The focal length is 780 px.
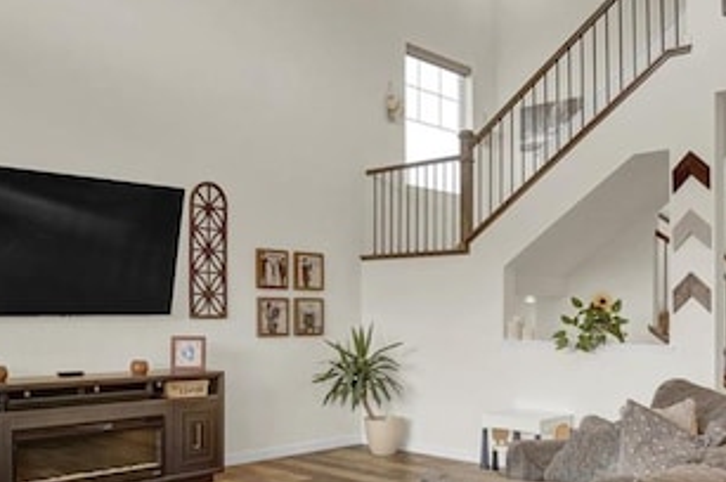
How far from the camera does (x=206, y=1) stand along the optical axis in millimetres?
6230

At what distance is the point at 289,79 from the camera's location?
267 inches

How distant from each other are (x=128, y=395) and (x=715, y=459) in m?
3.77

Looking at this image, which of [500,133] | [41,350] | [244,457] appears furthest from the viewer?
[500,133]

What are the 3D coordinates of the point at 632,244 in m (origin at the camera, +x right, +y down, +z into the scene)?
(2.73, 0.06, 8.17)

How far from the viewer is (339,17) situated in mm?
7325

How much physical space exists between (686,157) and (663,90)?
0.53m

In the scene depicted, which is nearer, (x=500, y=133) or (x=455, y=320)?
(x=455, y=320)

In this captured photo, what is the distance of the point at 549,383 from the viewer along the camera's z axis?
6011mm

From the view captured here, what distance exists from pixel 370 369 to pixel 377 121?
243 centimetres

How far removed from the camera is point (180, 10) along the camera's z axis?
604 cm

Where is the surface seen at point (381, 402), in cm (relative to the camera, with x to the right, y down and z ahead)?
(16, 145, 682)

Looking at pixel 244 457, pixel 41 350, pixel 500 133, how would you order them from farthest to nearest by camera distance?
1. pixel 500 133
2. pixel 244 457
3. pixel 41 350

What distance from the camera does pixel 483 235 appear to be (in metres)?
6.45

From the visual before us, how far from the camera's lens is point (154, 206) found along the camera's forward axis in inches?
221

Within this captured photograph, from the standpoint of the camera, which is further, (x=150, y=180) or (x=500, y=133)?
(x=500, y=133)

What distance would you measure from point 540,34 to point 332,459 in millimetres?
5450

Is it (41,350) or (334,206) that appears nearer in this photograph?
(41,350)

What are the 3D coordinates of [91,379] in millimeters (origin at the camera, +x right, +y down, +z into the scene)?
(-1761, 897, 4865)

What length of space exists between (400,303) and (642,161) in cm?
228

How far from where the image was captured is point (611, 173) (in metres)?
5.94

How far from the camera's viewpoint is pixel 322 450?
21.9 ft

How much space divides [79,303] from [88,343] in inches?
12.1
